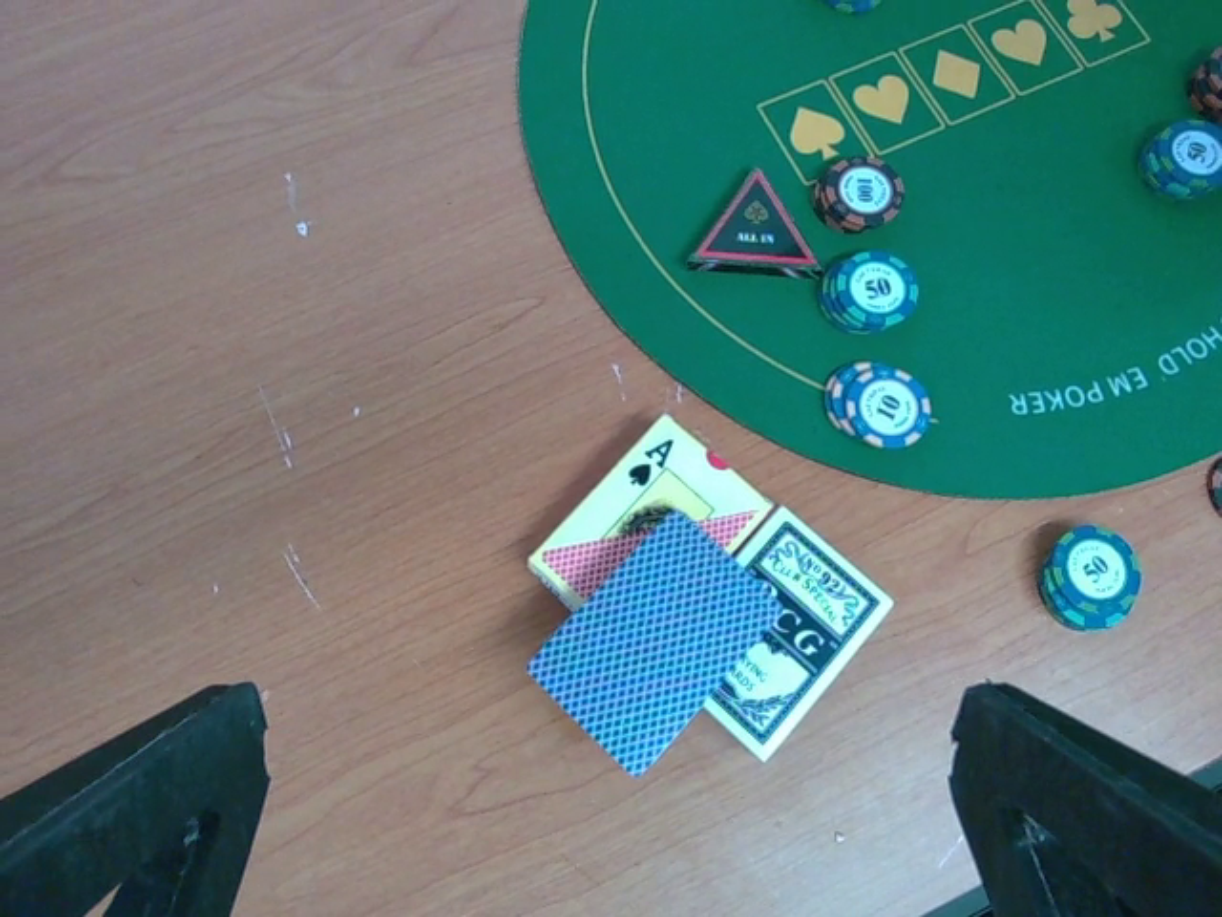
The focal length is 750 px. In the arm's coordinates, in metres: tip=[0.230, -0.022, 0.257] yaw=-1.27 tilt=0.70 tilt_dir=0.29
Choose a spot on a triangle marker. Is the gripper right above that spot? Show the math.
Triangle marker: at (753, 239)
Where the gripper would land: (604, 685)
Gap right in the picture ≈ 0.076 m
Gap up in the picture ≈ 0.214 m
Picture right, in the arm's axes = (cos(yaw), sin(yaw)) = (cos(-1.27), sin(-1.27)) = (0.296, -0.955)
Picture up, in the arm's axes = (-sin(yaw), cos(yaw)) = (0.955, 0.296)
Move = gap right · picture right + gap up · picture up = 0.076 · (0.296, -0.955) + 0.214 · (0.955, 0.296) = (0.227, -0.009) m
Target = tip + move = (0.230, -0.022) + (0.227, -0.009) = (0.457, -0.031) m
Distance to move = √(0.227² + (-0.009)²) = 0.227 m
Lined up (within 0.02 m)? 0.227 ≥ 0.02, so no
